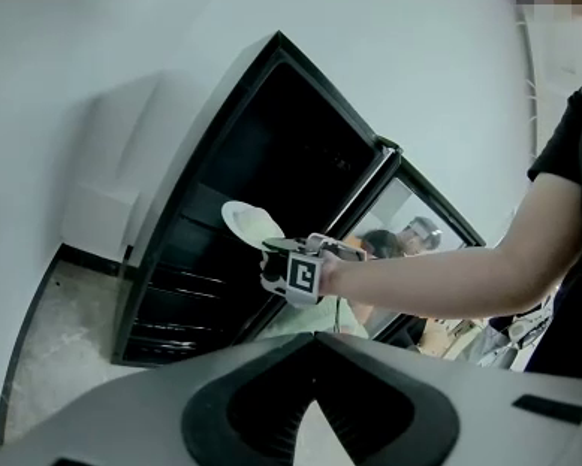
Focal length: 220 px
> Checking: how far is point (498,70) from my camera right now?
That's 100.1cm.
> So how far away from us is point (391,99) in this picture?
Approximately 94.7cm.
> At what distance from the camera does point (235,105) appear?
Its depth is about 34.1cm.
